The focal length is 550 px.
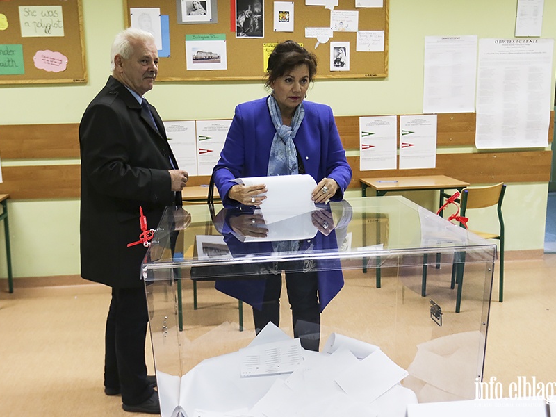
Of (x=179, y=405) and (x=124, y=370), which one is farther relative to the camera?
(x=124, y=370)

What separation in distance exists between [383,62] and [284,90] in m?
2.34

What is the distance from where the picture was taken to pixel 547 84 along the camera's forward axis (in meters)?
4.27

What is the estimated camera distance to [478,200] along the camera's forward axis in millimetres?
3409

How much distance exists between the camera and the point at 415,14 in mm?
4067

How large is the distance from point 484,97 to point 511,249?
4.08 ft

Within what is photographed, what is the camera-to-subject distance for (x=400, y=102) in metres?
4.18

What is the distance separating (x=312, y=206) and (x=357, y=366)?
0.60 m

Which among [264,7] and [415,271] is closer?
[415,271]

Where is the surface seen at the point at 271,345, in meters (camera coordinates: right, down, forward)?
(-0.01, 0.31, 1.23)

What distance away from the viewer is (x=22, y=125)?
3.81 meters

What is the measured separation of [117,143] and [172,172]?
22 cm

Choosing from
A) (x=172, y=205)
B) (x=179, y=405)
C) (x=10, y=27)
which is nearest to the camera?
(x=179, y=405)

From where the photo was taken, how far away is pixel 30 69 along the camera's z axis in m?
3.76

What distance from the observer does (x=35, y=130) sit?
3817 mm

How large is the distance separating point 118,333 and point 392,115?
9.04ft

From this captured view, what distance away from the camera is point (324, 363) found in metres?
1.21

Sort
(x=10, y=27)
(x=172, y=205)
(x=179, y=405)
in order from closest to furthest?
(x=179, y=405), (x=172, y=205), (x=10, y=27)

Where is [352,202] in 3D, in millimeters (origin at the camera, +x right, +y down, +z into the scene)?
(248, -20, 1827)

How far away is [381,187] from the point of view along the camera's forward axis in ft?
12.4

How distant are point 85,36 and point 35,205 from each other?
4.10 feet

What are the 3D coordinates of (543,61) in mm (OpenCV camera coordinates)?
(2041, -1129, 4235)

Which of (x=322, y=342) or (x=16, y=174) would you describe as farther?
(x=16, y=174)
